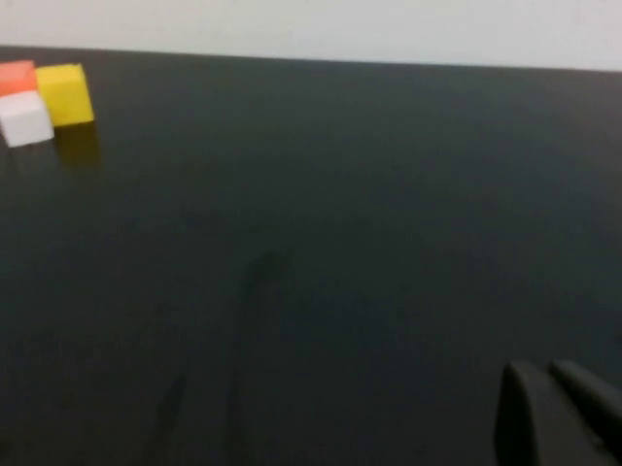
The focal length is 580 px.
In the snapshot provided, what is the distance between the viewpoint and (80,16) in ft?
1.758

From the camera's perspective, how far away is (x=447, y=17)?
55.6cm

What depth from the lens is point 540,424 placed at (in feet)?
0.294

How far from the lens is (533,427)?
90 millimetres

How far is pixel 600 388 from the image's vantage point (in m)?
0.101

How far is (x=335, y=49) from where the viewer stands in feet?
1.837

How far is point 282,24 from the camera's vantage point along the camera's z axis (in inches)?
21.57

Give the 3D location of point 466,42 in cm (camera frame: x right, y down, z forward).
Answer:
(15.8, -19.0, 56.7)

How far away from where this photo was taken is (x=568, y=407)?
0.094 meters

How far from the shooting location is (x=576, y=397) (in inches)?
3.83
